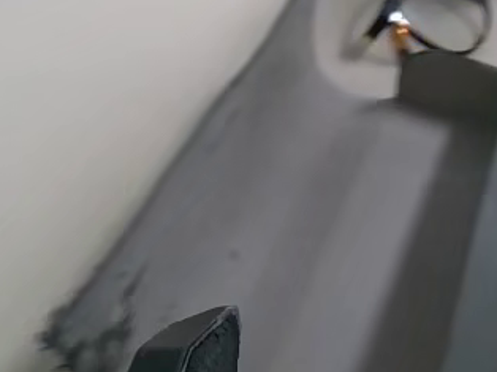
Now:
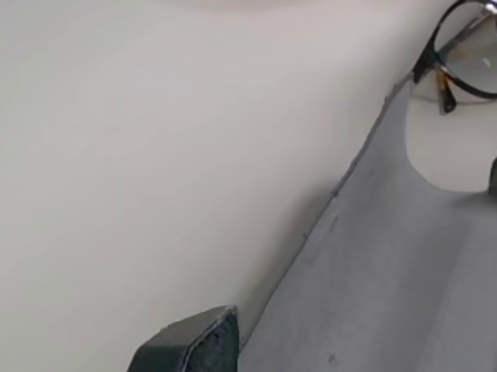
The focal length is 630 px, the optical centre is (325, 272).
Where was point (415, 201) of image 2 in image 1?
[323, 105]
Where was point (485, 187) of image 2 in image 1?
[392, 94]
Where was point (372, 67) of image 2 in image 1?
out of view
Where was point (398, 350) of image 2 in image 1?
[298, 246]
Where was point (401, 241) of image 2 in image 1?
[306, 143]
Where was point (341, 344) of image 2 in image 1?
[242, 239]
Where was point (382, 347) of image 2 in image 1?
[283, 243]
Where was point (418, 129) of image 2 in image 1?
[330, 35]
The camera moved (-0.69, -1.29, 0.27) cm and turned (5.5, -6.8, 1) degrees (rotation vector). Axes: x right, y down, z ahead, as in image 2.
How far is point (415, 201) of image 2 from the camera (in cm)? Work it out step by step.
Match in image 1: (323, 105)
Lens distortion: small
Without the rotation = (323, 105) rotated by (-5.5, 6.8, -1) degrees = (395, 167)
Parallax in y = 167 - 201 = -34 px
Pixels from centre = 167 - 272 = -105 px
Depth = (focal length × move down - pixels from centre × move ahead) / parallax = (630 × (-1.29) - (-105) × 0.27) / (-34) = (-812.7 - (-28.35)) / (-34) = -784.35 / (-34) = 23.1 cm
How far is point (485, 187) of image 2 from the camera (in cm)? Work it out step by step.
Match in image 1: (392, 94)
Lens distortion: small
Without the rotation = (392, 94) rotated by (-5.5, 6.8, -1) degrees = (464, 153)
Parallax in y = 153 - 187 = -34 px
Pixels from centre = 153 - 272 = -119 px
Depth = (focal length × move down - pixels from centre × move ahead) / parallax = (630 × (-1.29) - (-119) × 0.27) / (-34) = (-812.7 - (-32.13)) / (-34) = -780.57 / (-34) = 23.0 cm
